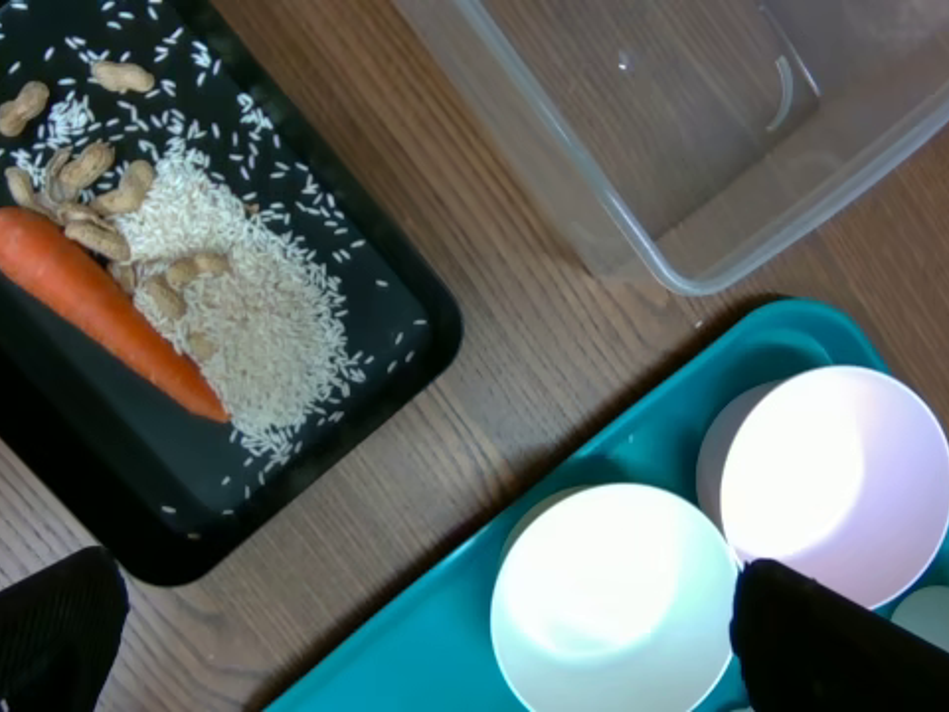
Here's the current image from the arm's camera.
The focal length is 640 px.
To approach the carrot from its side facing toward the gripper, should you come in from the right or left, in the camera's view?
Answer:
right
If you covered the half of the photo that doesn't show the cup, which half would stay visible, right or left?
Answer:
right
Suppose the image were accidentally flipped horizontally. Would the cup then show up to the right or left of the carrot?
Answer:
left
